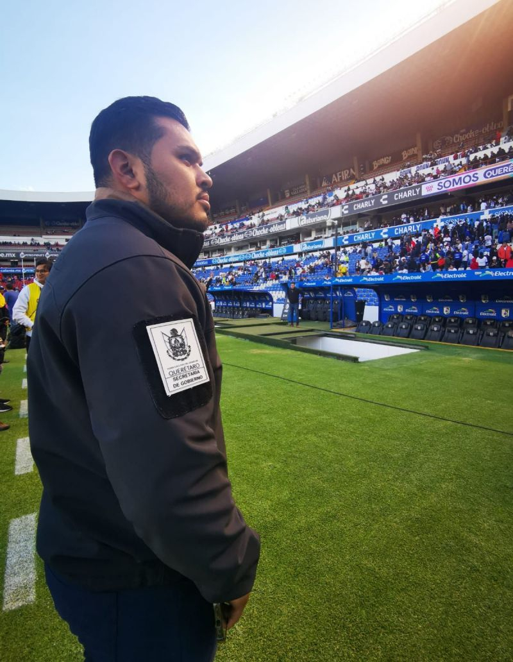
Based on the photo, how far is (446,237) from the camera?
16281mm

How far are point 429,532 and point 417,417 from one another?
2.20 m

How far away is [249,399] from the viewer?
541 cm

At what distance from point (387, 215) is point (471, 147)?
657cm

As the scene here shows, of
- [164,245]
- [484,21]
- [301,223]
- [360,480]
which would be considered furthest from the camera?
[301,223]

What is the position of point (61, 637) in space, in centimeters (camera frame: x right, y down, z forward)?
(-94, 148, 176)

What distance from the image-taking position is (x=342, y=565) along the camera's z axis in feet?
7.01

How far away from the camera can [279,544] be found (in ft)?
7.61

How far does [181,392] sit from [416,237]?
66.9 ft

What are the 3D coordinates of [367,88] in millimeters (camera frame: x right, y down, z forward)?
(7013, -15260, 23016)

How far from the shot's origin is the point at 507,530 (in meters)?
2.44

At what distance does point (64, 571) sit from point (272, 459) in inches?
107

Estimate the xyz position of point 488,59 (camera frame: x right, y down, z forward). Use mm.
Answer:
(13091, -15294, 20562)

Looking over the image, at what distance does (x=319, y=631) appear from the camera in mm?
1748

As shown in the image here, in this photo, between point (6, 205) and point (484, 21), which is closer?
point (484, 21)

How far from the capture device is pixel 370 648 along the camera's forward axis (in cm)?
166

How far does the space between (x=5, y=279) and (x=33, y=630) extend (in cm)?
5298

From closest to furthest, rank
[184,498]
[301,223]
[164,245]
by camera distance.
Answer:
[184,498], [164,245], [301,223]

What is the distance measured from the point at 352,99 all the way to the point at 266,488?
2780 centimetres

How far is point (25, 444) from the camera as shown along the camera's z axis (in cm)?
399

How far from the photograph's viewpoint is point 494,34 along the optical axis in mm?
18375

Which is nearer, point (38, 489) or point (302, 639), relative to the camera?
point (302, 639)
